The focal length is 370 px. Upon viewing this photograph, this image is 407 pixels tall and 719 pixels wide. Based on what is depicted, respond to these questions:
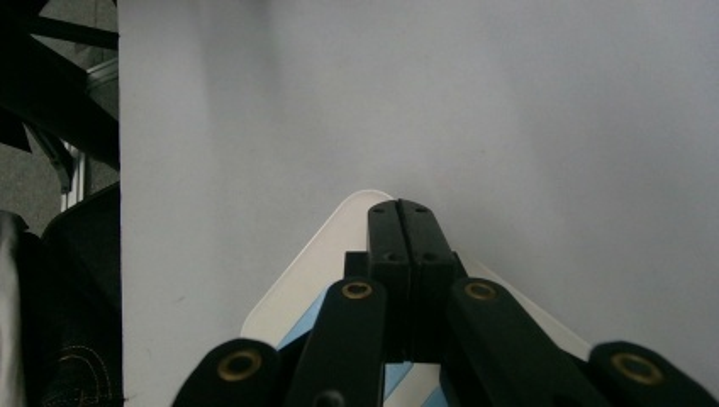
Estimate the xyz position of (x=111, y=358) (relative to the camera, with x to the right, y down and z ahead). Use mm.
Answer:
(-177, 111, 261)

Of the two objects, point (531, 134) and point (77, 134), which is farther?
point (77, 134)

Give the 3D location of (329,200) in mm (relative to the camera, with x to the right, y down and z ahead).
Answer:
(-12, -1, 156)

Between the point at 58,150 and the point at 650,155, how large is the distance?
1488 mm

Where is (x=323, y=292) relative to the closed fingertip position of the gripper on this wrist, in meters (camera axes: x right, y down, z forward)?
(-0.020, 0.021, 0.002)

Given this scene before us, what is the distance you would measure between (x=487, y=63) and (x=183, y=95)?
15.4cm

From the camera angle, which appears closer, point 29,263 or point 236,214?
point 236,214

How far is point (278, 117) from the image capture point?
6.90 inches

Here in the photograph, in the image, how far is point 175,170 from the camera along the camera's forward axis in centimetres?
18.4

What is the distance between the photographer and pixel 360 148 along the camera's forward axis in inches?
6.24

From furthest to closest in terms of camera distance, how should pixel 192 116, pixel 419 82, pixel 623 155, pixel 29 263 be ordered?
pixel 29 263, pixel 192 116, pixel 419 82, pixel 623 155

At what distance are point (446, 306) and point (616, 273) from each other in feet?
0.271

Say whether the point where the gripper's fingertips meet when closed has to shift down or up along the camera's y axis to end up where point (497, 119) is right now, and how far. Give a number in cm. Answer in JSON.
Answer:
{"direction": "up", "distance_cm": 4.0}

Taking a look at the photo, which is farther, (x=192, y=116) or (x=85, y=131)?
(x=85, y=131)

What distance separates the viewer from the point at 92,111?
0.397 m

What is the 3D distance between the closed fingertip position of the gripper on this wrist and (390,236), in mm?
26

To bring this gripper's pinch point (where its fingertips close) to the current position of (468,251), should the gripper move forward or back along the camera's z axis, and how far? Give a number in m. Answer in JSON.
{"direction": "forward", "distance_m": 0.022}

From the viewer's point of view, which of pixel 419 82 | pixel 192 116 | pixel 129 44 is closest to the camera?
pixel 419 82

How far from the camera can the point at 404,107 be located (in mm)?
158

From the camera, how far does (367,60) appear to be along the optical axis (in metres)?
0.171

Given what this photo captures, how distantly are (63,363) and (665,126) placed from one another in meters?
0.362

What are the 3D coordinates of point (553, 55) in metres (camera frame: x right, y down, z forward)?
(0.078, -0.059, 0.146)

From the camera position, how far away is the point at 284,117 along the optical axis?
17.5cm

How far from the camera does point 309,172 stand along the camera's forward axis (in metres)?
0.162

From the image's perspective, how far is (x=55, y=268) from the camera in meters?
0.298

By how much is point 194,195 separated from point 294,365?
137 millimetres

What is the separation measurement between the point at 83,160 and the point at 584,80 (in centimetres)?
143.9
